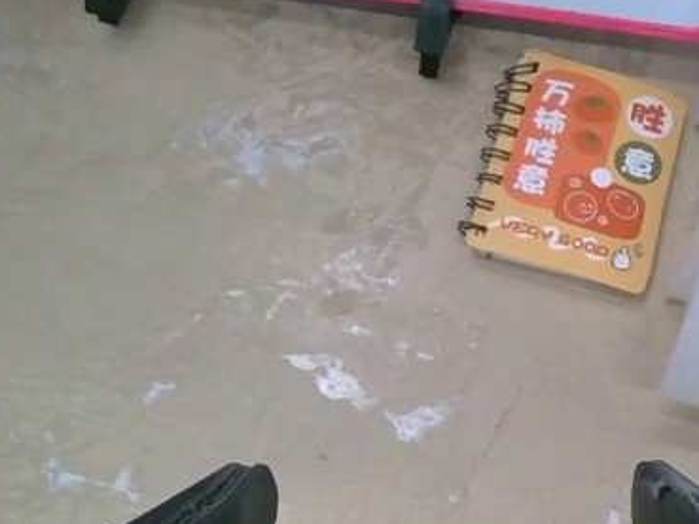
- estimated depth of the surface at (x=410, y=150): 0.380 m
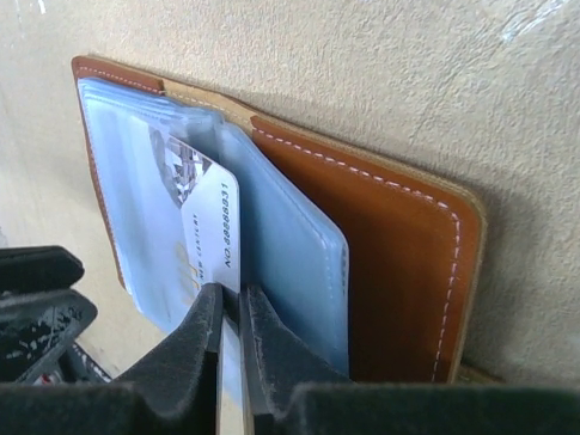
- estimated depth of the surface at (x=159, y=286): 0.183 m
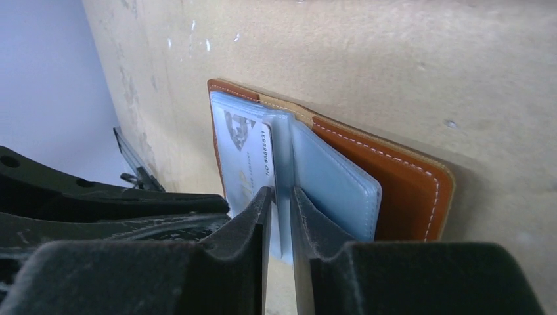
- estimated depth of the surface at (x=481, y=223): 0.084 m
